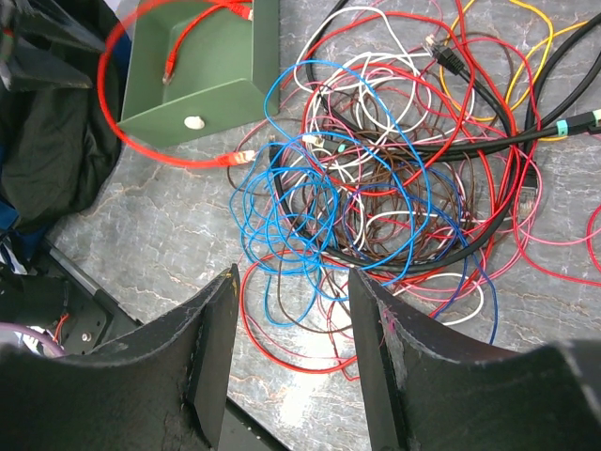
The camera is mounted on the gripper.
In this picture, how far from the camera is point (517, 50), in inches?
11.9 inches

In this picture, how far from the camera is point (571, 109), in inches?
11.2 inches

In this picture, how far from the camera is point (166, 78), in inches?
19.4 inches

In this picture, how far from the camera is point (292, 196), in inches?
14.6 inches

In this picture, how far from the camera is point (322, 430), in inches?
12.1 inches

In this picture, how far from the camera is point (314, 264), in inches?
12.9 inches

